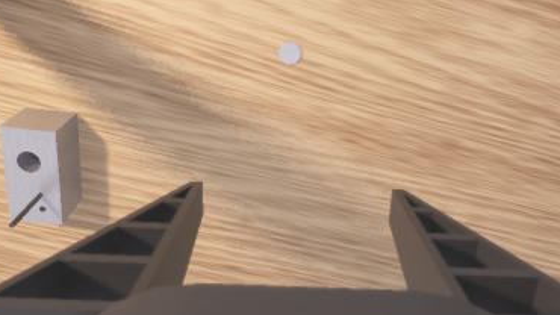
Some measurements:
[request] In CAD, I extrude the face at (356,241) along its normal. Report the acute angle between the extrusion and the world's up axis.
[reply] 0 deg
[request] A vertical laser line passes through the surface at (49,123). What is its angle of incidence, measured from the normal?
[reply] 89 deg
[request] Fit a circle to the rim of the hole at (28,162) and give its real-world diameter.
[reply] 2.0 centimetres
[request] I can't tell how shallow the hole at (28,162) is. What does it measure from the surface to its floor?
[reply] 2.1 centimetres
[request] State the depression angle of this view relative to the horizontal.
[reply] 64 deg
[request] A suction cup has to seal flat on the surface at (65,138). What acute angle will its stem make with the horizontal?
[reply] 0 deg
